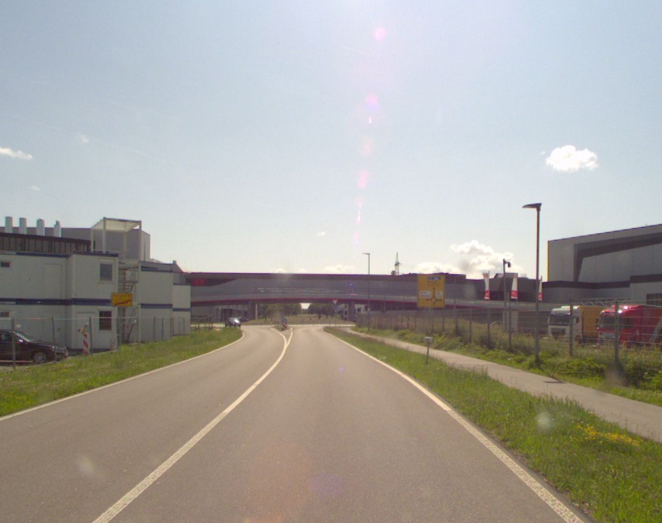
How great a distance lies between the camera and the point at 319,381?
1351cm

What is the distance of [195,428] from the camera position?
7.91 metres

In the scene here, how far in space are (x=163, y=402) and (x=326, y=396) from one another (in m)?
3.07

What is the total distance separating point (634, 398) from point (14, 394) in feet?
40.1

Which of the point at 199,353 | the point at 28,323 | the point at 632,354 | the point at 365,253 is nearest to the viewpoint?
the point at 632,354

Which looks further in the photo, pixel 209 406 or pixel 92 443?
pixel 209 406

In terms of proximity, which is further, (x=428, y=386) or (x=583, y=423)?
(x=428, y=386)

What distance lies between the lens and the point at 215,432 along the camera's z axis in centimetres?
764

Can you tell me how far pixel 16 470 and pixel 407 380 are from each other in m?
8.92

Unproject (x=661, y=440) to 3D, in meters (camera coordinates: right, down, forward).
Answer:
(3.91, 2.09, 6.44)

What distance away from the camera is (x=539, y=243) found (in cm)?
1810

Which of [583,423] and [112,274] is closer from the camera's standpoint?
[583,423]

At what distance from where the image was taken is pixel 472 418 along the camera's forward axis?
8.06m

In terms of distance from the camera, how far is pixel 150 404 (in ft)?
33.5

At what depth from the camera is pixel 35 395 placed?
36.5 feet

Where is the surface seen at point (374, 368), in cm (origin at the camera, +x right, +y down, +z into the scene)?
(132, 318, 1674)

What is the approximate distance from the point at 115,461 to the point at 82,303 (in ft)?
94.3

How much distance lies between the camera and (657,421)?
8.20 m

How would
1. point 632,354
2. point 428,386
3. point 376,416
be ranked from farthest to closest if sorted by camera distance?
1. point 632,354
2. point 428,386
3. point 376,416

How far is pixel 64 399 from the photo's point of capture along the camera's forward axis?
1125 cm

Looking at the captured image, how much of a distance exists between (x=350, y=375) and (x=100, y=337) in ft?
74.5

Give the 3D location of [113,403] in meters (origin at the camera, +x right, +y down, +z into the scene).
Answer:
(-4.07, 2.65, 10.53)

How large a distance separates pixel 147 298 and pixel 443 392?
36.8 meters
